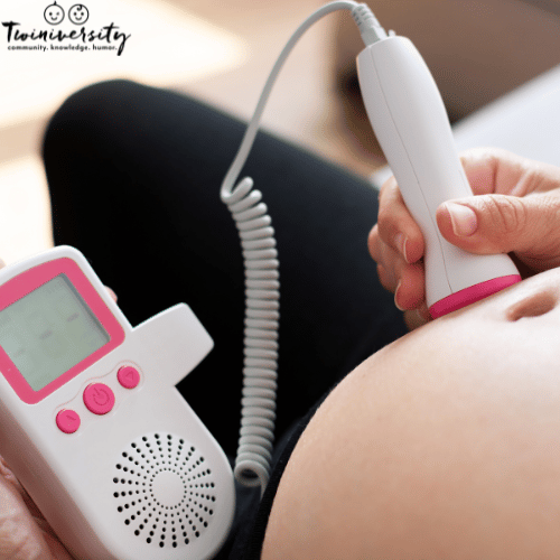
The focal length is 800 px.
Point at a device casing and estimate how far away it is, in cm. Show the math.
Pixel: (425, 168)
Edge pixels: (380, 40), (472, 300)
Apparent span = sqrt((472 - 380)**2 + (300 - 40)**2) = 276 px
Real span ~ 11.2 cm
Depth = focal length * real span / apparent span = 800 * 11.2 / 276 = 32.5 cm
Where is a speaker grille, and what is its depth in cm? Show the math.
Pixel: (164, 491)
Edge pixels: (143, 436), (185, 546)
Apparent span = sqrt((185 - 143)**2 + (546 - 436)**2) = 118 px
Real span ~ 4.7 cm
Depth = focal length * real span / apparent span = 800 * 4.7 / 118 = 31.9 cm
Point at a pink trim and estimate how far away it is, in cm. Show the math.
Pixel: (472, 295)
Edge pixels: (430, 311), (519, 276)
Apparent span = sqrt((519 - 430)**2 + (311 - 276)**2) = 96 px
Real span ~ 3.7 cm
Depth = focal length * real span / apparent span = 800 * 3.7 / 96 = 30.8 cm
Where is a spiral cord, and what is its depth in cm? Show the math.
Pixel: (257, 334)
Edge pixels: (248, 177), (261, 491)
Apparent span = sqrt((261 - 248)**2 + (491 - 177)**2) = 314 px
Real span ~ 15.4 cm
Depth = focal length * real span / apparent span = 800 * 15.4 / 314 = 39.2 cm
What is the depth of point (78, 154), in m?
0.414
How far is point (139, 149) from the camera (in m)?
0.416
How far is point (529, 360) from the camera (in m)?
0.279
